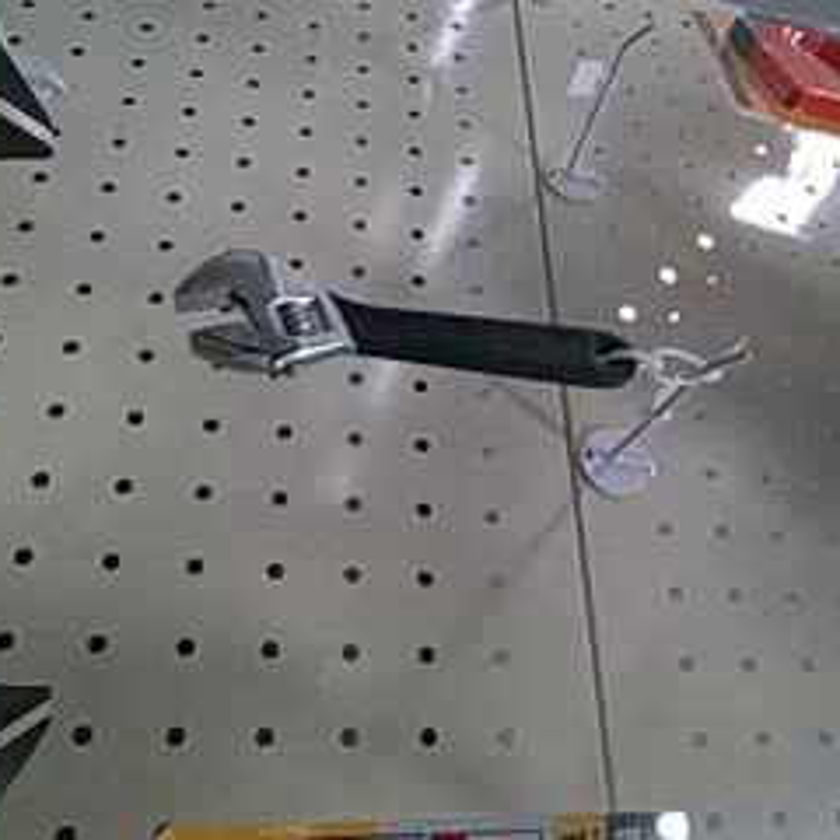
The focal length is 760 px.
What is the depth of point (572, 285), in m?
0.39
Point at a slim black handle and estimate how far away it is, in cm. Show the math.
Location: (481, 344)
Opposite edges: (348, 328), (636, 364)
Span in pixels = sqrt((636 - 348)^2 + (364 - 328)^2) = 290 px
Actual span: about 9.7 cm
Depth = focal length * actual span / span in pixels = 760 * 9.7 / 290 = 25.4 cm
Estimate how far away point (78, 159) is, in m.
0.34
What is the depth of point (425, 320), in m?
0.24
